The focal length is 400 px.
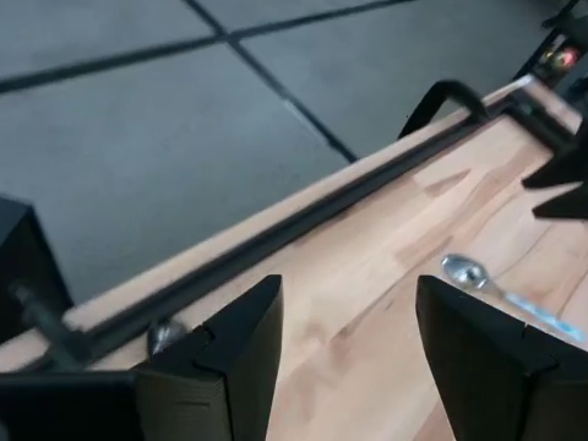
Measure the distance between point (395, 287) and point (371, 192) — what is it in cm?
12.0

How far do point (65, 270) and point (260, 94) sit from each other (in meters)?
1.100

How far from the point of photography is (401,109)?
2.068 m

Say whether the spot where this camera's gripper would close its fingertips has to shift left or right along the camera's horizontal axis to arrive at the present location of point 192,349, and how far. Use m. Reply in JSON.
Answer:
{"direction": "left", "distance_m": 0.032}

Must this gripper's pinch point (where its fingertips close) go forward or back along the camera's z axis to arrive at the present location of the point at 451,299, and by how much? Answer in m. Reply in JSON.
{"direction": "back", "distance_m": 0.022}

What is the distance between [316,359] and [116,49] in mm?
1822

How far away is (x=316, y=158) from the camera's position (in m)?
1.695

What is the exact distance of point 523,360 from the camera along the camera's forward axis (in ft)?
0.195

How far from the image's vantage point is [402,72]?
2280 mm

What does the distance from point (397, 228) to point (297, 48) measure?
75.93 inches

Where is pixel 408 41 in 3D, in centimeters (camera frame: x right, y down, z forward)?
(74.0, -115.5, 252.0)

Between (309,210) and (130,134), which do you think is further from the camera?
(130,134)

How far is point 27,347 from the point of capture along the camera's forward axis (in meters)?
0.275

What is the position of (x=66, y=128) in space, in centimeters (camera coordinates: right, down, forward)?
(-80.7, -32.9, 144.9)

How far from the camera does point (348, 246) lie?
41.3 centimetres

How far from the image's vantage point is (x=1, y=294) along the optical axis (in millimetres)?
617

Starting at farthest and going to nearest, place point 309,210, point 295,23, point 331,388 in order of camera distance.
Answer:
point 295,23 → point 309,210 → point 331,388

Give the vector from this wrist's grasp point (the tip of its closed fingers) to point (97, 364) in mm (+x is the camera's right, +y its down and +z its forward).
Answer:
(-157, 84, 182)

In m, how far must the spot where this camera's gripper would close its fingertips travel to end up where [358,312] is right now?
0.275

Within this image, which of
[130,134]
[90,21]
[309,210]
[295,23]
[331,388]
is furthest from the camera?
[295,23]

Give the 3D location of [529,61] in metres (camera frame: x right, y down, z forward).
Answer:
(1.404, -0.944, 2.281)

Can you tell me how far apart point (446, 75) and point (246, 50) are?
1.251 metres

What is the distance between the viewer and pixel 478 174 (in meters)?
0.545

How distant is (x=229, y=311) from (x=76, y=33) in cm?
205.6

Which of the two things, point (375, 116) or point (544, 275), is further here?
point (375, 116)

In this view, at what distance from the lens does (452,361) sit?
0.082m

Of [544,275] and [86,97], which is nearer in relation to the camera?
[544,275]
